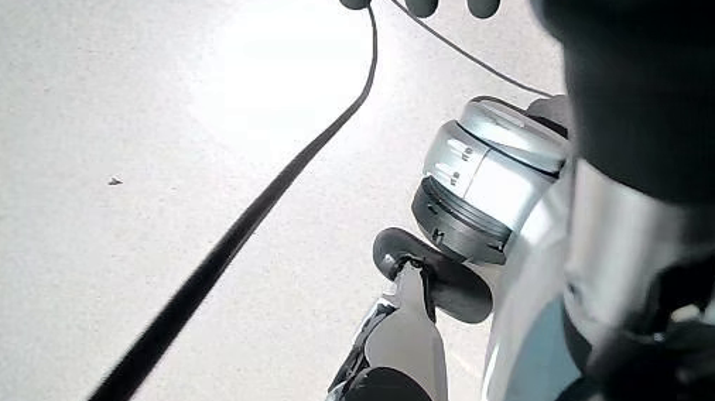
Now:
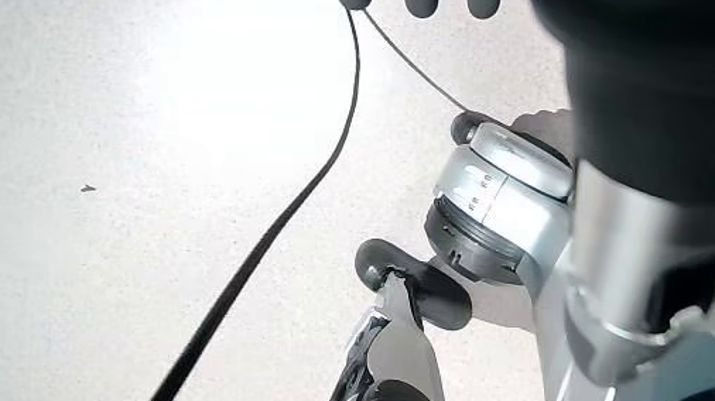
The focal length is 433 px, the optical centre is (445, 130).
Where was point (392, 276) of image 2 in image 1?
[408, 265]
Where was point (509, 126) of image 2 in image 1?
[523, 109]
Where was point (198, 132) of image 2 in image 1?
[215, 125]
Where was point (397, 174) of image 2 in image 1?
[410, 162]
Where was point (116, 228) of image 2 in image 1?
[142, 221]
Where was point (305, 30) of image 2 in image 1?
[314, 19]
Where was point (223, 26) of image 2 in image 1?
[235, 19]
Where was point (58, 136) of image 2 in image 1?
[86, 133]
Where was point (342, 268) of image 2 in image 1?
[360, 258]
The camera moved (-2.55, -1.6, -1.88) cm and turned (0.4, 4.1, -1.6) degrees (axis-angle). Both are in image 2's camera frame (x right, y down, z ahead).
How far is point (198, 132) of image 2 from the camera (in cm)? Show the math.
Match in image 1: (215, 125)
Lens distortion: small
Corrected for the turn = (215, 125) rotated by (-0.4, -4.1, 1.6) degrees = (174, 121)
Parallax in x = 174 - 198 = -24 px
Pixels from centre = 174 - 445 = -271 px
Depth = (focal length * move right - pixels from centre * move ahead) / parallax = (433 * (-2.55) - (-271) * (-1.88)) / (-24) = (-1104.15 - 509.48) / (-24) = -1613.63 / (-24) = 67.2 cm
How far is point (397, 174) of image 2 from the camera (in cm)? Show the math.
Match in image 1: (410, 162)
Lens distortion: small
Corrected for the turn = (410, 162) rotated by (-0.4, -4.1, 1.6) degrees = (378, 164)
Parallax in x = 378 - 397 = -19 px
Pixels from centre = 378 - 445 = -67 px
Depth = (focal length * move right - pixels from centre * move ahead) / parallax = (433 * (-2.55) - (-67) * (-1.88)) / (-19) = (-1104.15 - 125.96) / (-19) = -1230.11 / (-19) = 64.7 cm
